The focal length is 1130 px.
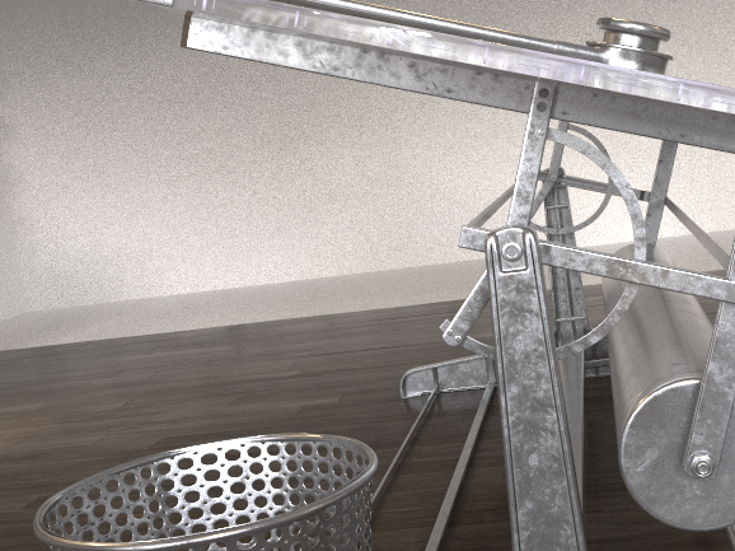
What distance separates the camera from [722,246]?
5451 millimetres

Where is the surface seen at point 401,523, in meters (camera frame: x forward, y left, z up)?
(2.10, -0.06, -0.46)

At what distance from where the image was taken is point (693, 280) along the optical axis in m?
1.30

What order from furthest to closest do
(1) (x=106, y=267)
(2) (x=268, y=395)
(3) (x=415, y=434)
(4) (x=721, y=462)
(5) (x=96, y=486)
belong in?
(1) (x=106, y=267) → (2) (x=268, y=395) → (3) (x=415, y=434) → (4) (x=721, y=462) → (5) (x=96, y=486)

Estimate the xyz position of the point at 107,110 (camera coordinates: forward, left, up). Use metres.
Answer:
(6.69, 1.52, 0.97)

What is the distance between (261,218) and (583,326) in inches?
149

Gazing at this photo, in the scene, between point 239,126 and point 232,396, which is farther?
point 239,126

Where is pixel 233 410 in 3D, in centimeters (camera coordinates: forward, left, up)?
(330, 39, -39)

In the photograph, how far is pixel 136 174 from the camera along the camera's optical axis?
22.0ft

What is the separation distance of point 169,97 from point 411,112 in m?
1.42

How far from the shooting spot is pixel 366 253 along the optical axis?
6515 mm

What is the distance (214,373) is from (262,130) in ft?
9.35

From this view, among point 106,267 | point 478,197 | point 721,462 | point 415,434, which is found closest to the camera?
point 721,462

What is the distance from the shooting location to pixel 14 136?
6.82 m

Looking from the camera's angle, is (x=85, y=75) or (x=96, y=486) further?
(x=85, y=75)

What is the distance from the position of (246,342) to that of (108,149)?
8.64 ft

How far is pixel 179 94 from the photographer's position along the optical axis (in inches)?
260

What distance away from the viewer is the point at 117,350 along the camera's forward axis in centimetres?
482

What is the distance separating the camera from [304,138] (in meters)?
6.49

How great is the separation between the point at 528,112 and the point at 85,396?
283 centimetres

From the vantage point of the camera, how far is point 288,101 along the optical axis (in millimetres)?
6478

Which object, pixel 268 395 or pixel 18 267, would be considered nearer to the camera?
pixel 268 395

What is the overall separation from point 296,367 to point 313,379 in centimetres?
27
